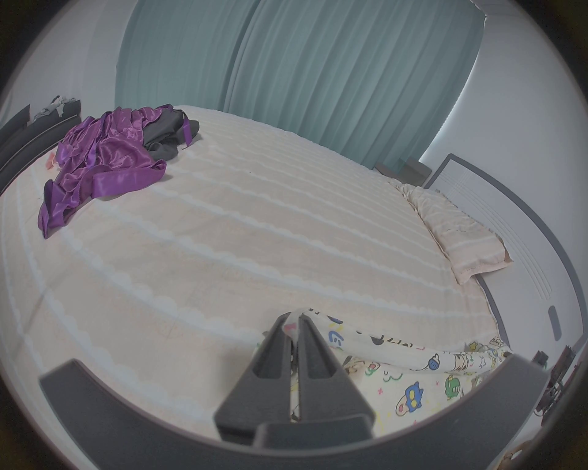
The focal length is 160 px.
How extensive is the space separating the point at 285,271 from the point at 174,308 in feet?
0.426

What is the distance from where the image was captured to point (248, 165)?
373 mm

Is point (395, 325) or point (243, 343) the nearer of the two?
point (243, 343)

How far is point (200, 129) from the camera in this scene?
0.473 metres

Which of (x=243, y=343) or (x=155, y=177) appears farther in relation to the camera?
(x=155, y=177)

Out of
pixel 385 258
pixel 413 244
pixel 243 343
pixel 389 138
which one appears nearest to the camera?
pixel 243 343

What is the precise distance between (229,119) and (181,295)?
953 mm

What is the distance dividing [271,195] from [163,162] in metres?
0.213

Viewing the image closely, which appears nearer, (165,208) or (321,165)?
(165,208)

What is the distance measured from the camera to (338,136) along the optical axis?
114.0cm

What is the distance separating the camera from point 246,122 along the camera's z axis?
2.573ft

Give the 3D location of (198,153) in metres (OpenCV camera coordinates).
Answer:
(-0.237, -0.206, 0.338)

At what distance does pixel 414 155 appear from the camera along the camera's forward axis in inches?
46.37

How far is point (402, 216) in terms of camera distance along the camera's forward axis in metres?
0.539

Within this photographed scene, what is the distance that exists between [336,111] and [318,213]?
1.176 meters

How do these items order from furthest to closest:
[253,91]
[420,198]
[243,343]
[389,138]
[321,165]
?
[389,138] → [253,91] → [420,198] → [321,165] → [243,343]

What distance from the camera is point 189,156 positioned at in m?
0.313

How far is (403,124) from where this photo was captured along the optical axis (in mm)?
1007

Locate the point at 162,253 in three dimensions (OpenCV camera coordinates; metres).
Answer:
(-0.149, 0.021, 0.151)

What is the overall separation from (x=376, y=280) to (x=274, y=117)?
4.387 ft

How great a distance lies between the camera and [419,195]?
2.321 feet

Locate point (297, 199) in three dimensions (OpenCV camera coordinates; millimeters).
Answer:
(9, -74, 327)

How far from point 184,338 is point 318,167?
587 millimetres
